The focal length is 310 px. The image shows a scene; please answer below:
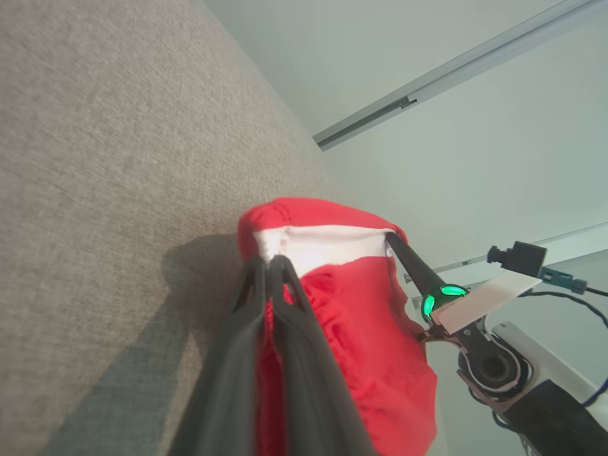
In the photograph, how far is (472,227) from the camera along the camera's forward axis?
117.7 centimetres

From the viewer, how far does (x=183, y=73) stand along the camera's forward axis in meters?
0.188

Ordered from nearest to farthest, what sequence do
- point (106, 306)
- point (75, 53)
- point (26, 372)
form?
1. point (26, 372)
2. point (106, 306)
3. point (75, 53)

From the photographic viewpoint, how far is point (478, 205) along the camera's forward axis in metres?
1.069

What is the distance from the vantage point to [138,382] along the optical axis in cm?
9.7

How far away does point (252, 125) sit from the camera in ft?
0.847

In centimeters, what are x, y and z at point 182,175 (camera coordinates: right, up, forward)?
(-6.0, 2.6, 15.1)

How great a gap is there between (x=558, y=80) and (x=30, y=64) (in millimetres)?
931

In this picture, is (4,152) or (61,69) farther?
(61,69)

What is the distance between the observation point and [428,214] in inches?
42.52

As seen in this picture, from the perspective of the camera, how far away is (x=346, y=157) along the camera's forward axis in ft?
2.766

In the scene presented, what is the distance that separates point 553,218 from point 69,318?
4.901ft

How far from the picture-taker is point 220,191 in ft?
0.581

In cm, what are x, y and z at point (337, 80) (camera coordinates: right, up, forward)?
(6.9, 30.2, 65.8)

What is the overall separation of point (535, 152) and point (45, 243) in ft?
3.592

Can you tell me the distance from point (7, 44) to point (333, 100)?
0.662 metres

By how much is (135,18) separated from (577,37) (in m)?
0.819

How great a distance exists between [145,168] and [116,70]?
0.049 meters

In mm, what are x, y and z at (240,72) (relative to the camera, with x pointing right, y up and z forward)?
(-57, 139, 278)

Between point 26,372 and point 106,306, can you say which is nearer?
point 26,372

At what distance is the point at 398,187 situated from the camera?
0.961 metres

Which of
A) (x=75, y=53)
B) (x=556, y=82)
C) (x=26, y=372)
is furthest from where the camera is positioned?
(x=556, y=82)
